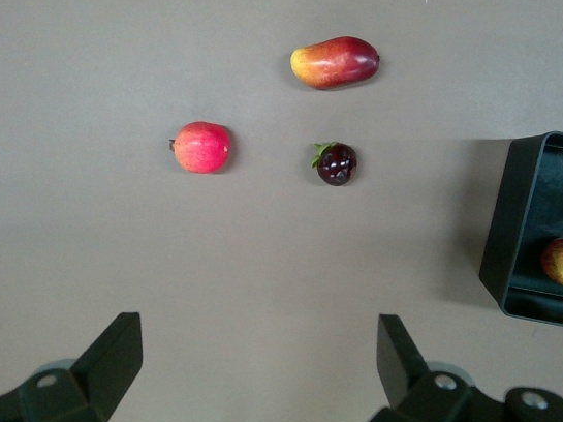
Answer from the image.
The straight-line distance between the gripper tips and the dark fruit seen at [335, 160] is 41.7 cm.
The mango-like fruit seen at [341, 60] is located 44.9 cm from the end effector's fingertips.
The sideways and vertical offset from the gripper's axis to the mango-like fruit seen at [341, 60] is 8.7 cm to the right and 19.4 cm up.
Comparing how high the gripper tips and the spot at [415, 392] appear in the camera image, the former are higher.
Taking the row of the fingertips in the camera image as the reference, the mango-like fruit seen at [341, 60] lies above it.
